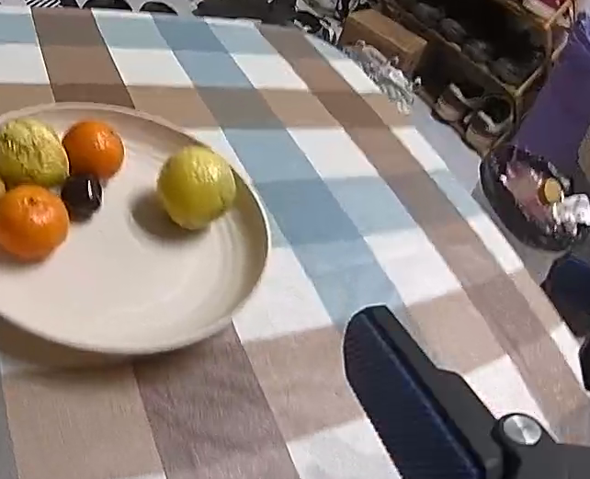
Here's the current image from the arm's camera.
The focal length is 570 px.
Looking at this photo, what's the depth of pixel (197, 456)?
Looks like 25.9 cm.
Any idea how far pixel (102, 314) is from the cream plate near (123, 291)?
Best guess: 2.1 cm.
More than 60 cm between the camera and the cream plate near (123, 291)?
No
